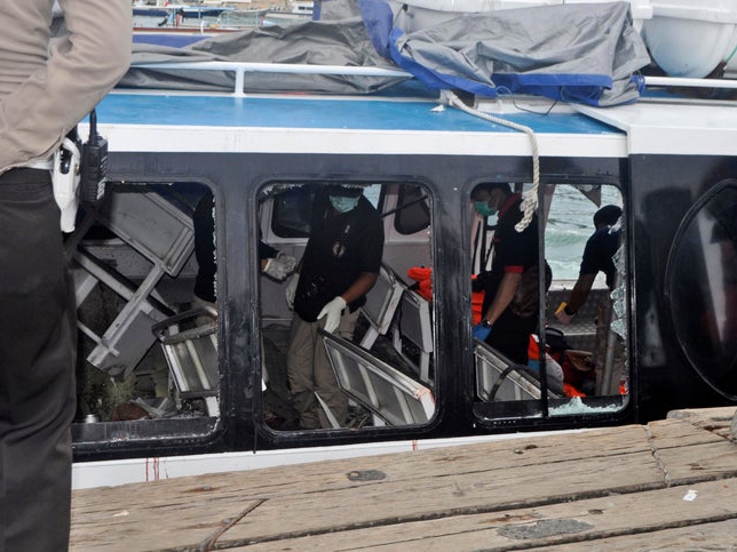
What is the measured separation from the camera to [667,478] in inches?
112

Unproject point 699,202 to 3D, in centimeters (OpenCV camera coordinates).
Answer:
(138, -30, 410)

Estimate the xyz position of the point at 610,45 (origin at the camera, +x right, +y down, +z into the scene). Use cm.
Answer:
(108, -103, 440)

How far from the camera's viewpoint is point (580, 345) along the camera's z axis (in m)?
7.50

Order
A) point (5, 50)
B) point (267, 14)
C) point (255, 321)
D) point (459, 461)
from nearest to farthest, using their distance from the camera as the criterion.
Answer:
1. point (5, 50)
2. point (459, 461)
3. point (255, 321)
4. point (267, 14)

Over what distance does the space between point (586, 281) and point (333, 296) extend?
1.76 meters

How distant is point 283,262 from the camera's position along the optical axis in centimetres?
597

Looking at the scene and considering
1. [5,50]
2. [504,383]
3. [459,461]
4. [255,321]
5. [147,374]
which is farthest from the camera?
[147,374]

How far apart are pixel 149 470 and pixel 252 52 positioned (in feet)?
7.04

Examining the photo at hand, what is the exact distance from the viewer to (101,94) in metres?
2.05

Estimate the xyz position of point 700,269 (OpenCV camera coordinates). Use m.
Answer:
(1.39, -0.03, 4.15)

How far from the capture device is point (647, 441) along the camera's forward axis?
10.3 feet

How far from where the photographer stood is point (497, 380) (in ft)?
16.1

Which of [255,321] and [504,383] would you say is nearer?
[255,321]

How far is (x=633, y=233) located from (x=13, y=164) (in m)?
2.73

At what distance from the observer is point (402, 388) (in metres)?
4.37

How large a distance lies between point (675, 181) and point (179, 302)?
374 cm

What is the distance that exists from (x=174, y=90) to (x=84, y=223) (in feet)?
3.48

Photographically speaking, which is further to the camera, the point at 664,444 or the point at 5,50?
the point at 664,444

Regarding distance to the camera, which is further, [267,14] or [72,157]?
[267,14]

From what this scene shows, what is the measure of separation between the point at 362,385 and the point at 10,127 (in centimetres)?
334

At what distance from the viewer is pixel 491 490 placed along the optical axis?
2.77 m

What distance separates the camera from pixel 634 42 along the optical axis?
4.53m
